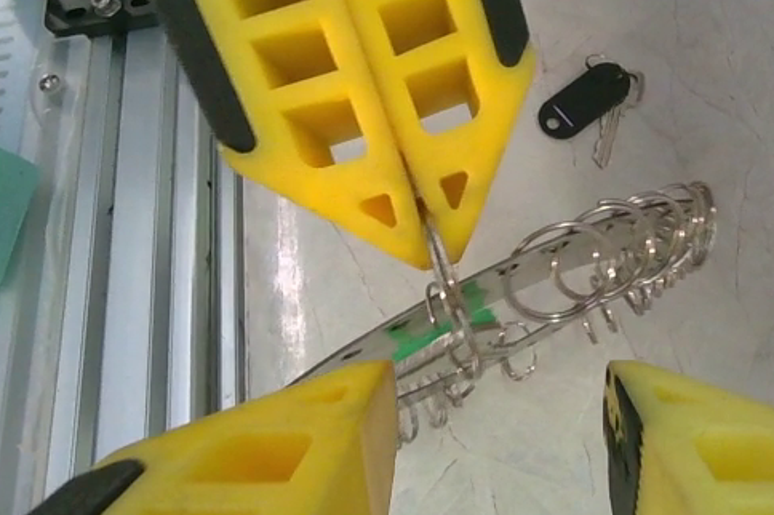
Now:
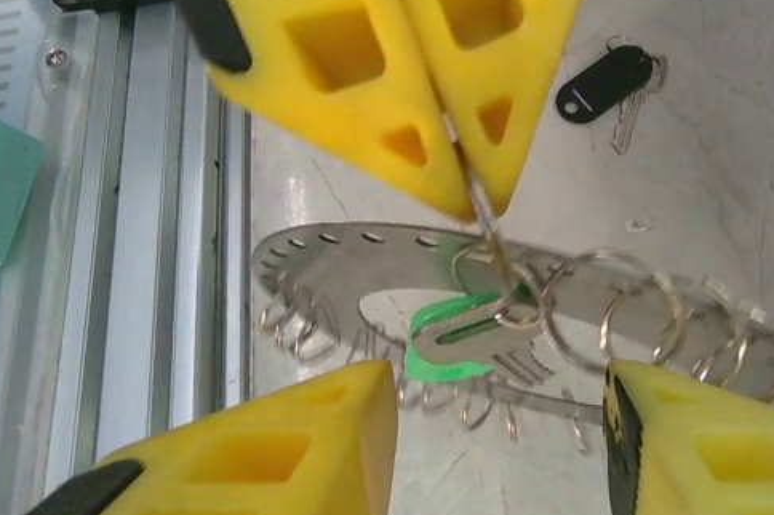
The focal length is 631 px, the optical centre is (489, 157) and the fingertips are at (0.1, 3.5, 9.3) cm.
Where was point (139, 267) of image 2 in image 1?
[135, 285]
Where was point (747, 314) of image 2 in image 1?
[724, 319]
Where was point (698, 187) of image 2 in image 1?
[675, 198]
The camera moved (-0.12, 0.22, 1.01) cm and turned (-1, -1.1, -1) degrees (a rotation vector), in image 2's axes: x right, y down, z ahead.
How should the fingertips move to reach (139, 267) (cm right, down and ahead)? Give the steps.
Match in image 1: (135, 285)
Lens distortion: small, but the shift is too small to rely on once the turn is undone
Depth by eye ≈ 27.0 cm
Right of the camera ≈ -15.1 cm
Down from the camera ≈ 4.8 cm
From the fingertips = (right, down, depth) - fingertips = (-15.1, 4.8, 27.0) - (0.1, 3.5, 9.3) = (-15.2, 1.3, 17.7) cm
Would closing now pinch that exact spot? no
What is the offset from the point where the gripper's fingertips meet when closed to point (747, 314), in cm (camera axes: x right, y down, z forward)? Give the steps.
Match in image 1: (724, 319)
Lens distortion: small
With the camera's turn undone = (724, 319) rotated by (1, 1.1, 1) degrees = (734, 313)
Disparity in x = 734 - 747 = -13 px
Pixels from centre = 734 - 489 = 245 px
Depth = (focal length * move right - pixels from centre * move ahead) / disparity = (631 * (-0.12) - 245 * 1.01) / (-13) = (-75.72 - 247.45) / (-13) = -323.17 / (-13) = 24.9 cm
Right of the camera = (x - centre x) * depth / focal length = (747 - 489) * 24.9 / 631 = 10.2 cm
Down from the camera = (y - centre y) * depth / focal length = (314 - 157) * 24.9 / 631 = 6.2 cm
From the fingertips = (right, down, depth) - fingertips = (10.2, 6.2, 24.9) - (0.1, 3.5, 9.3) = (10.1, 2.7, 15.6) cm
Would closing now pinch that exact spot? no
